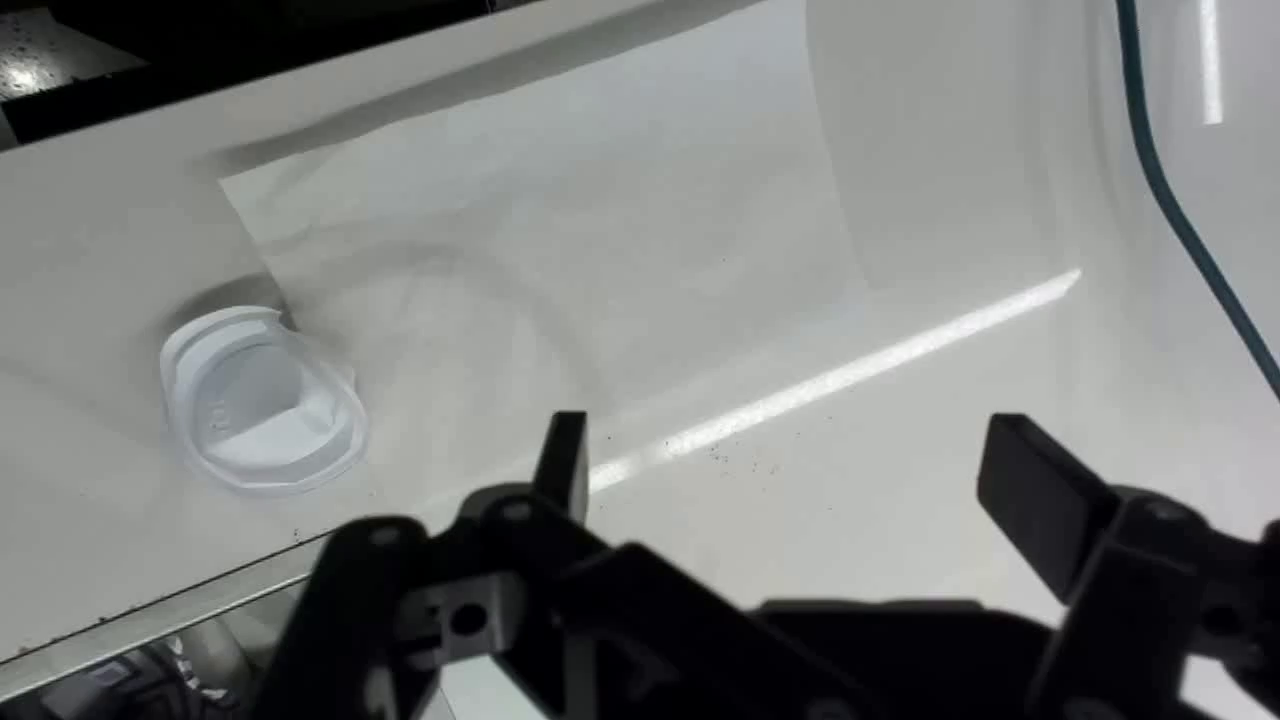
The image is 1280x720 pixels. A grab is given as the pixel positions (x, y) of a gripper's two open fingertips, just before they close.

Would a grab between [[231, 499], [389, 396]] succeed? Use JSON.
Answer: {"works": true}

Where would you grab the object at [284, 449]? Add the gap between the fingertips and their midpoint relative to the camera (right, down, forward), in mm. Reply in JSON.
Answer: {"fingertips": [[160, 395], [381, 405]], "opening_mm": 90, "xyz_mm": [-167, 17, 332]}

